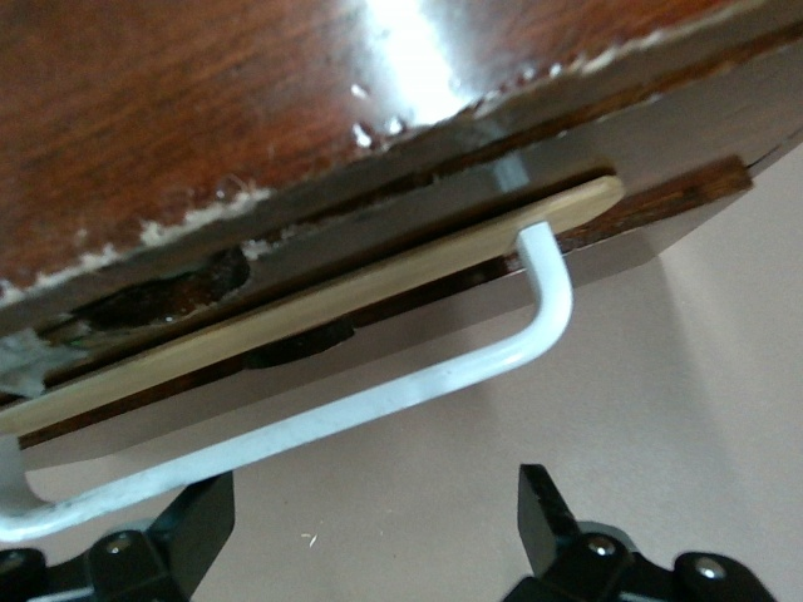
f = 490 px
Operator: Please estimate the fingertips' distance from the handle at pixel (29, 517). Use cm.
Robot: The fingertips are 9.5 centimeters from the handle at pixel (29, 517).
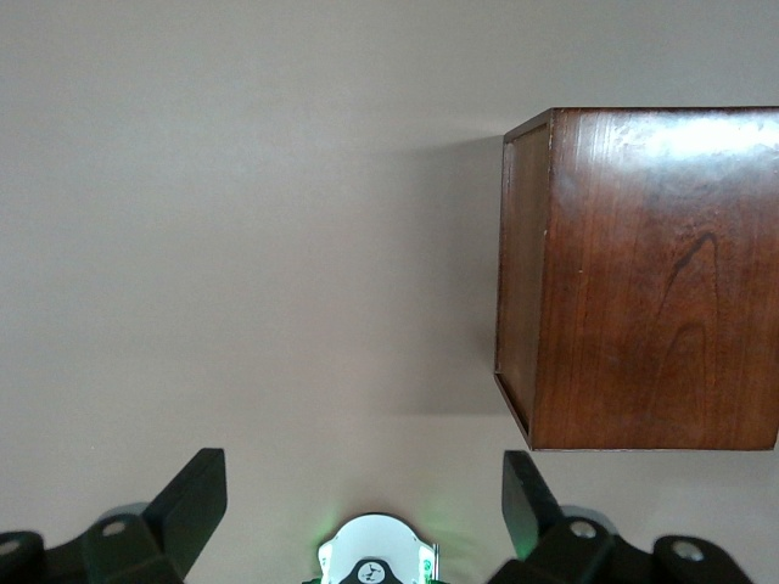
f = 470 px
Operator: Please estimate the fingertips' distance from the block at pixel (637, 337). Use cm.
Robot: The fingertips are 40.0 centimeters from the block at pixel (637, 337).
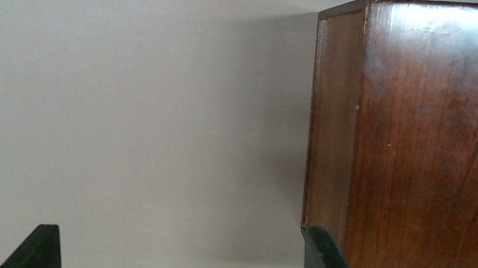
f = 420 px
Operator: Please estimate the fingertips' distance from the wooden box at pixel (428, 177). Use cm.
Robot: The fingertips are 36.8 centimeters from the wooden box at pixel (428, 177).
